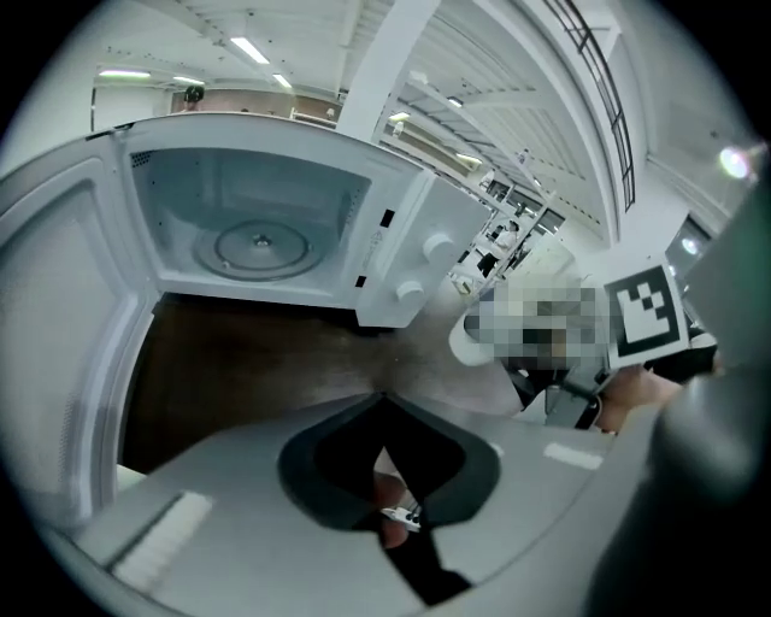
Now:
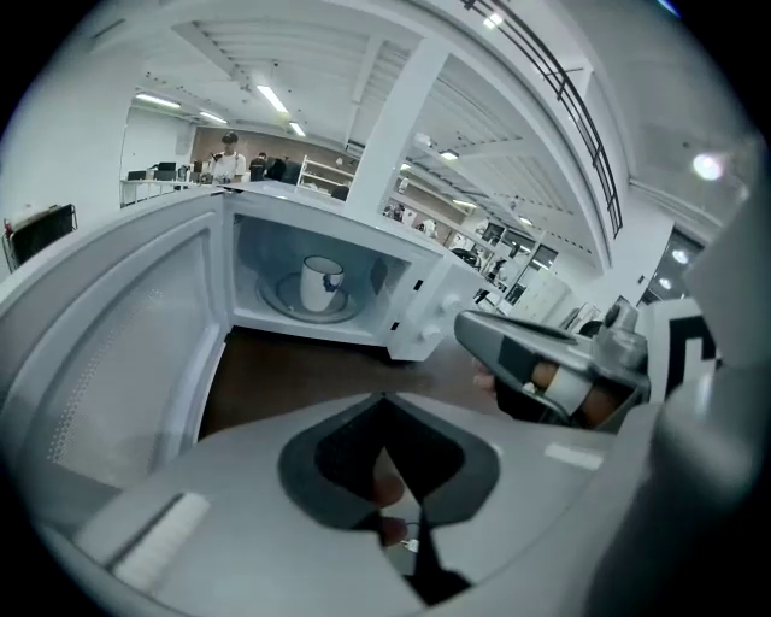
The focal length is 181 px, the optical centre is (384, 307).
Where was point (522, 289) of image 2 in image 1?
[524, 254]
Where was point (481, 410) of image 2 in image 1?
[474, 390]
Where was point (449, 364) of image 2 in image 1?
[436, 333]
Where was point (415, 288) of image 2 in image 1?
[382, 223]
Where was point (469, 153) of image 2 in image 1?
[474, 102]
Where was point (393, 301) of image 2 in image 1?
[353, 244]
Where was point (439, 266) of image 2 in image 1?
[416, 186]
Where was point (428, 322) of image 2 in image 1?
[404, 275]
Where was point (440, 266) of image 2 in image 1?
[417, 185]
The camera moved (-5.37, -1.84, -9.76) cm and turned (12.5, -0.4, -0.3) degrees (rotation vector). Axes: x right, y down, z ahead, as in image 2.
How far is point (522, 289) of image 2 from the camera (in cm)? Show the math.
Same point in image 1: (524, 254)
Lens distortion: too large to triangulate
Estimated depth ~ 421.2 cm
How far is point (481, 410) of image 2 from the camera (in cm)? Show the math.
Same point in image 1: (474, 390)
Lens distortion: too large to triangulate
Estimated depth ~ 36.2 cm
